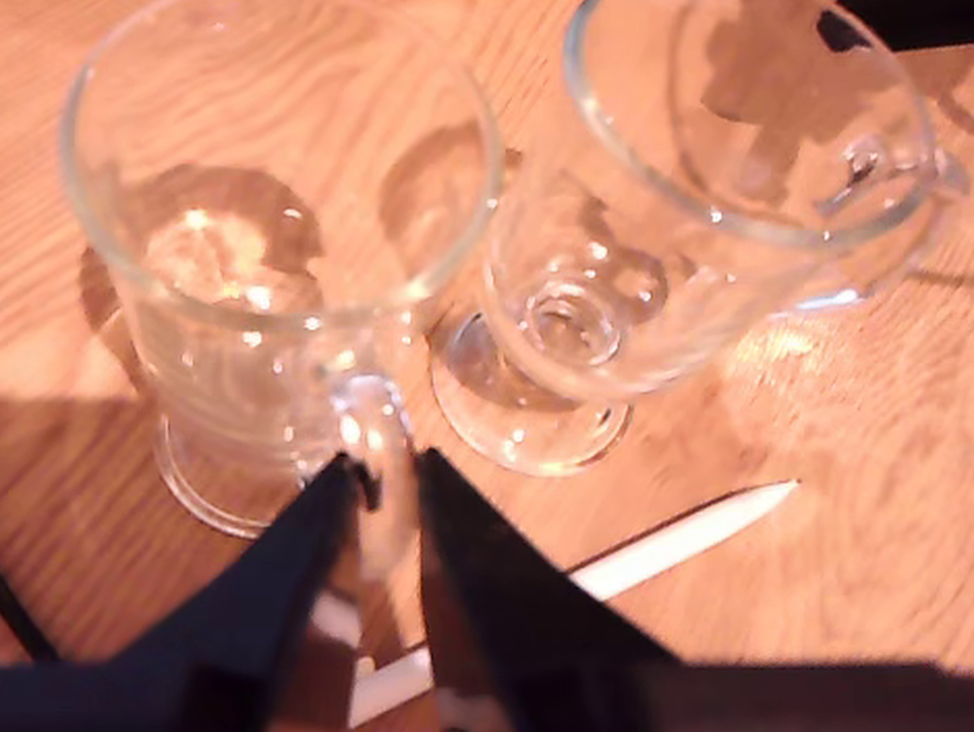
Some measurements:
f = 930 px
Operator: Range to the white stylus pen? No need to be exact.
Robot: 23cm.
